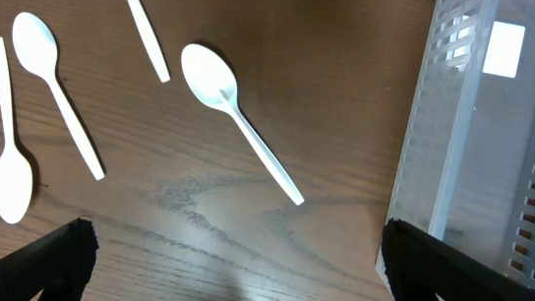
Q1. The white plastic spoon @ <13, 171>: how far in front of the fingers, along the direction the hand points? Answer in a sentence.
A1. The axial distance from the jaws to the white plastic spoon @ <13, 171> is 16.6 cm.

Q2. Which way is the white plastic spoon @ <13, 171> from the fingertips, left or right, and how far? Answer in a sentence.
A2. To line the gripper up with the white plastic spoon @ <13, 171>, it needs to move 20.0 cm to the left.

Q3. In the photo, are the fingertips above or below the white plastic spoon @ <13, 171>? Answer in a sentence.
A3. The fingertips appear below the white plastic spoon @ <13, 171> in the photo.

